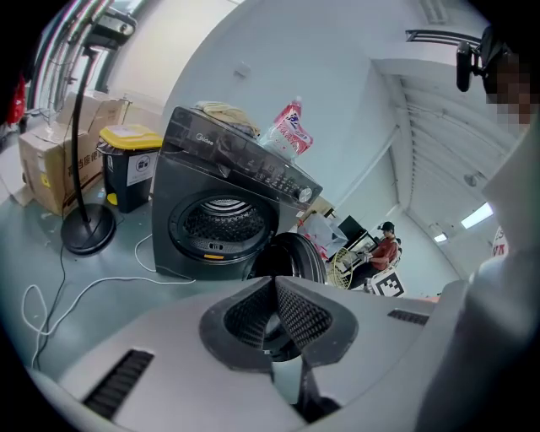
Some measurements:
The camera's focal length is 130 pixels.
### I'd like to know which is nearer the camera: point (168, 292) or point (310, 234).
point (168, 292)

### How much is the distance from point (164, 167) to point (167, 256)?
about 43.5 cm

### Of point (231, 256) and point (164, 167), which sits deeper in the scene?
point (231, 256)

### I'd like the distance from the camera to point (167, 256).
about 49.0 cm

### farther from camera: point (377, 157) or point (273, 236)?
point (377, 157)

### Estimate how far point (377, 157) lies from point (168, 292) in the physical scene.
about 278.6 cm

